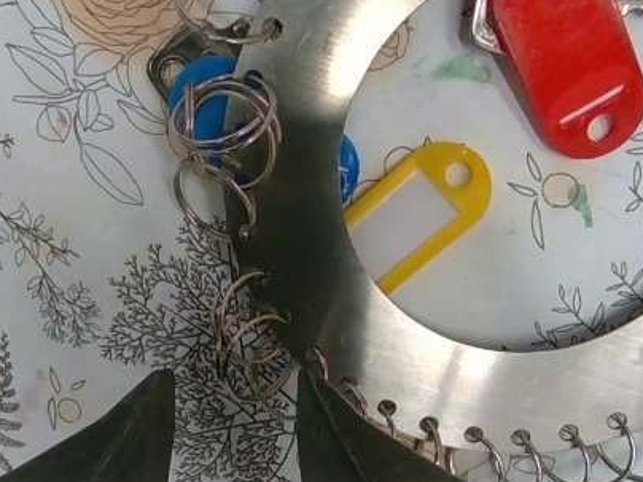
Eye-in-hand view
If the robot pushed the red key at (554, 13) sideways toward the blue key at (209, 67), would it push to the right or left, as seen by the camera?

left

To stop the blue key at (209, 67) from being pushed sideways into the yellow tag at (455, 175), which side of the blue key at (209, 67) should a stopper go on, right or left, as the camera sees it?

right

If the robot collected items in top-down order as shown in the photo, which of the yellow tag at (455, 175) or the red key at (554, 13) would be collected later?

the yellow tag

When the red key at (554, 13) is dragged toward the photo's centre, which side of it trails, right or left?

right

